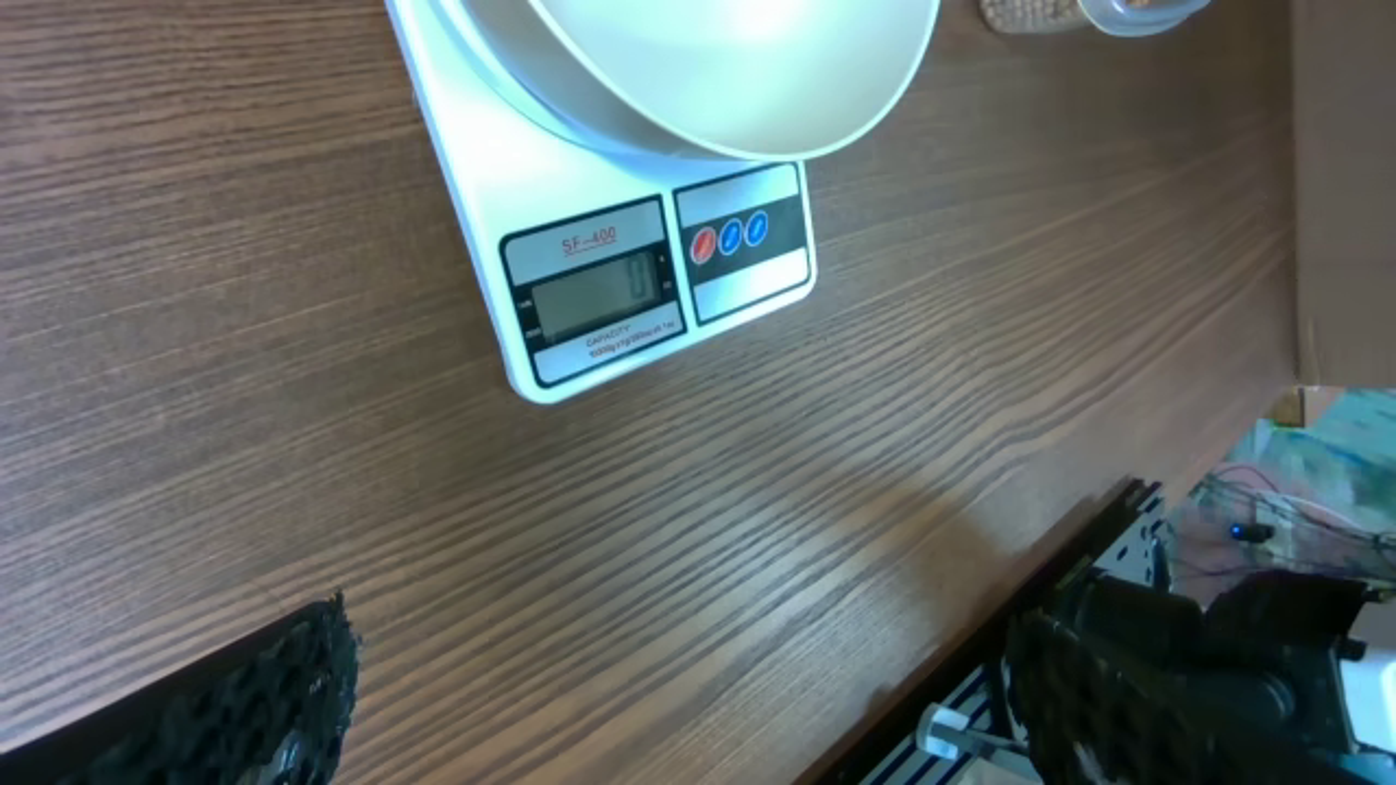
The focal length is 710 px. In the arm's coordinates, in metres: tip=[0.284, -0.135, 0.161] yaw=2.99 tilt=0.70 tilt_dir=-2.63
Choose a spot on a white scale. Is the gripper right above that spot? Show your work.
White scale: pixel (642, 249)
Where the gripper would land: (412, 467)
Error right in the image: about 0.079 m
Error up in the image: about 0.079 m
Image right, in the arm's axes = (cos(yaw), sin(yaw)) = (cos(2.99), sin(2.99)) = (-0.989, 0.151)
Image up, in the arm's axes = (-sin(yaw), cos(yaw)) = (-0.151, -0.989)
Move = error right * image right + error up * image up = 0.079 * (-0.989, 0.151) + 0.079 * (-0.151, -0.989) = (-0.090, -0.066) m
Goal = tip + move = (0.284, -0.135) + (-0.090, -0.066) = (0.194, -0.201) m
Distance to move = sqrt((-0.090)^2 + (-0.066)^2) = 0.112 m
Lined up (within 0.02 m)? 0.112 >= 0.02, so no
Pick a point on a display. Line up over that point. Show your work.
Display: pixel (590, 297)
Where the gripper would land: (412, 467)
Error right in the image: about 0.059 m
Error up in the image: about 0.060 m
Image right, in the arm's axes = (cos(yaw), sin(yaw)) = (cos(2.99), sin(2.99)) = (-0.989, 0.151)
Image up, in the arm's axes = (-sin(yaw), cos(yaw)) = (-0.151, -0.989)
Move = error right * image right + error up * image up = 0.059 * (-0.989, 0.151) + 0.060 * (-0.151, -0.989) = (-0.067, -0.050) m
Goal = tip + move = (0.284, -0.135) + (-0.067, -0.050) = (0.217, -0.185) m
Distance to move = sqrt((-0.067)^2 + (-0.050)^2) = 0.084 m
Lined up before moving (within 0.02 m)? 0.084 >= 0.02, so no
